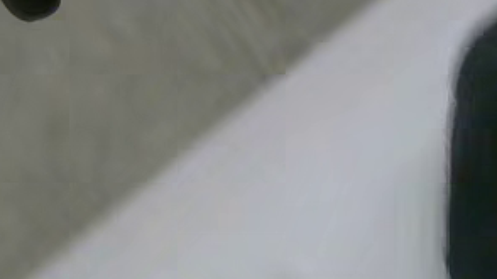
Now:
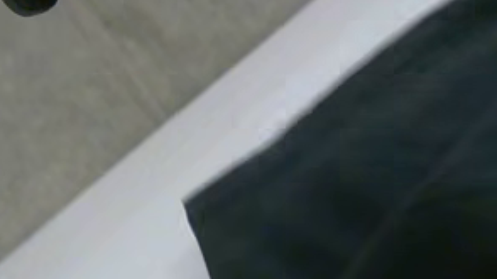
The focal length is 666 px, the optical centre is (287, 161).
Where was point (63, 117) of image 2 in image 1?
[181, 71]
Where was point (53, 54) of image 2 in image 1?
[175, 10]
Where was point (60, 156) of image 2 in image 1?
[176, 109]
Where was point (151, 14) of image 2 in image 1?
out of view
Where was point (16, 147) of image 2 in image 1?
[137, 99]
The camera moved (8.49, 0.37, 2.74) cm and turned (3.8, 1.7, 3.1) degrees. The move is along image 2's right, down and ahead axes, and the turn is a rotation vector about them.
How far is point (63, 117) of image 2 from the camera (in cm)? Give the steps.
In image 1: (181, 71)
Lens distortion: small
With the camera's turn undone = (181, 71) rotated by (-3.8, -1.7, -3.1) degrees = (158, 122)
Parallax in x = 158 - 63 = 95 px
Pixels from centre = 158 - 287 = -129 px
Depth = (focal length · move right - pixels from centre · move ahead) / parallax = (666 · 8.49 - (-129) · 2.74) / 95 = (5654.34 - (-353.46)) / 95 = 6007.8 / 95 = 63.2 cm
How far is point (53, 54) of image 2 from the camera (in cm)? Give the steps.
In image 1: (175, 10)
Lens distortion: small
With the camera's turn undone = (175, 10) rotated by (-3.8, -1.7, -3.1) degrees = (149, 62)
Parallax in x = 149 - 53 = 96 px
Pixels from centre = 149 - 287 = -138 px
Depth = (focal length · move right - pixels from centre · move ahead) / parallax = (666 · 8.49 - (-138) · 2.74) / 96 = (5654.34 - (-378.12)) / 96 = 6032.46 / 96 = 62.8 cm
